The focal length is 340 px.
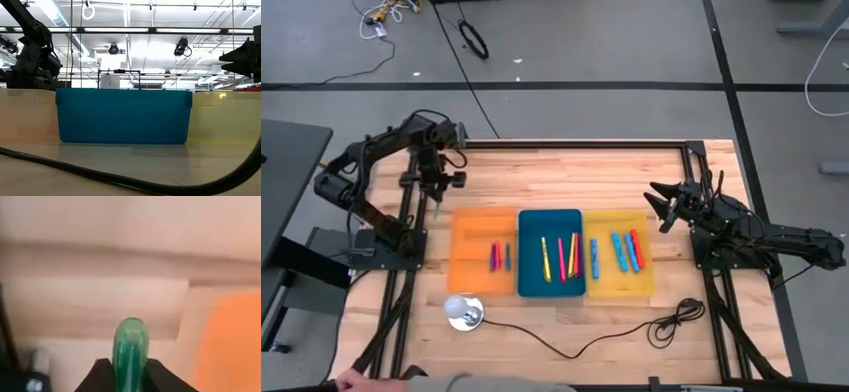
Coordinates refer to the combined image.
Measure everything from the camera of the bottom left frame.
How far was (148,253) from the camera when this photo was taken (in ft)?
0.55

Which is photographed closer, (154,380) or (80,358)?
(154,380)

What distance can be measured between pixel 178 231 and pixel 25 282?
82 mm

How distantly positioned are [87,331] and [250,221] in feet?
0.35

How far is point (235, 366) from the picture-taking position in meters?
0.22

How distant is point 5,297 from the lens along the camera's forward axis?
0.18 meters

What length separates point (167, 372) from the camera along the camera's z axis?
0.310 ft

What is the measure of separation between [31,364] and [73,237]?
0.09 m

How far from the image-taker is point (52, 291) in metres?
0.18

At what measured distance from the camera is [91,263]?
0.17m

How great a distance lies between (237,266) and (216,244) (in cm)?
1.9

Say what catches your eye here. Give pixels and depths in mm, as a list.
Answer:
- slim translucent green marker [128,379]: 105 mm

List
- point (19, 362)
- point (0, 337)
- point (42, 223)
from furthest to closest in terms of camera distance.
point (19, 362), point (0, 337), point (42, 223)

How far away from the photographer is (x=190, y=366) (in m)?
0.22

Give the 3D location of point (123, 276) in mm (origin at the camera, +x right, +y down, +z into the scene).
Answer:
(-4, -9, 176)

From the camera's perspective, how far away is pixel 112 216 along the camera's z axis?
0.509 ft

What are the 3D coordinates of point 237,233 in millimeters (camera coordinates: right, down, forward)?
(50, -28, 165)

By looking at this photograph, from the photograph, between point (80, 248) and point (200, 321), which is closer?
point (80, 248)
